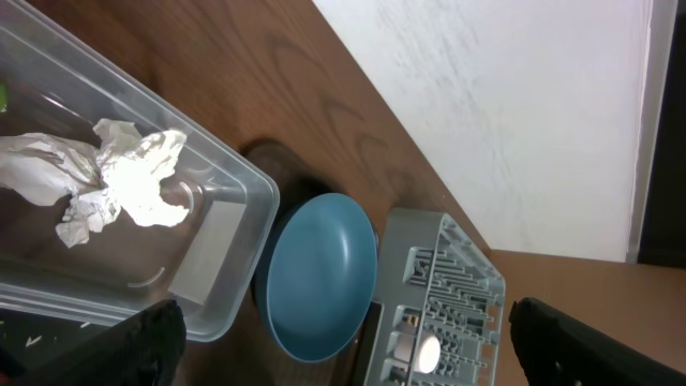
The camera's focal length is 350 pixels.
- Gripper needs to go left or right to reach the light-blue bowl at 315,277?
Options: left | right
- left
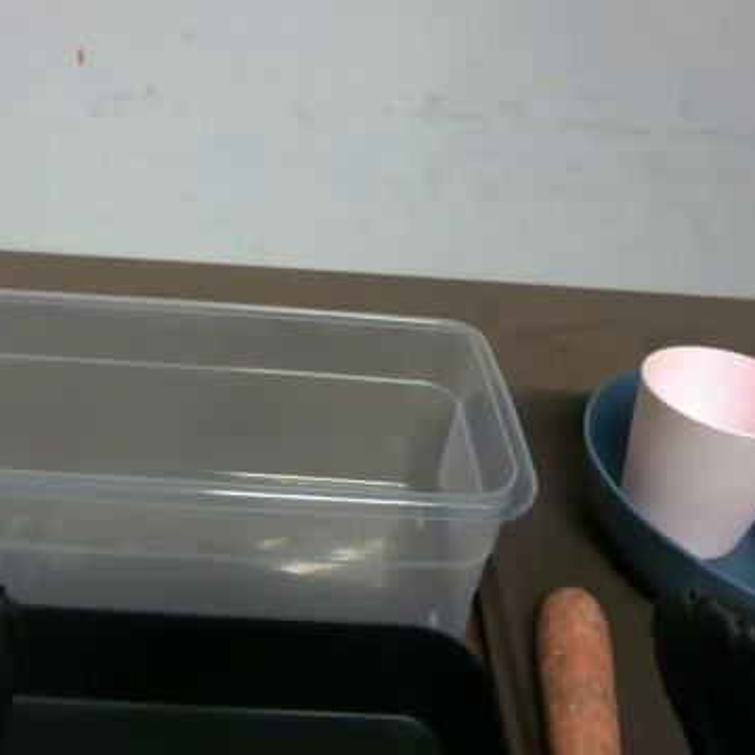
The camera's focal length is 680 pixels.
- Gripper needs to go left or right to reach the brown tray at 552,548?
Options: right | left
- right
